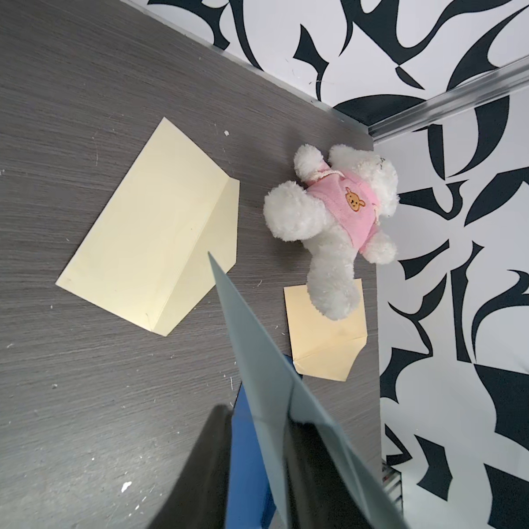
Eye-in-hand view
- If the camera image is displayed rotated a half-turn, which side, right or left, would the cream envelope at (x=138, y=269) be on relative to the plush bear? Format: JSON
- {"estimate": "right"}
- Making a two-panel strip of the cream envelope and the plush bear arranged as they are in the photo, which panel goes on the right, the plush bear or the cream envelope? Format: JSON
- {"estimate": "the plush bear"}
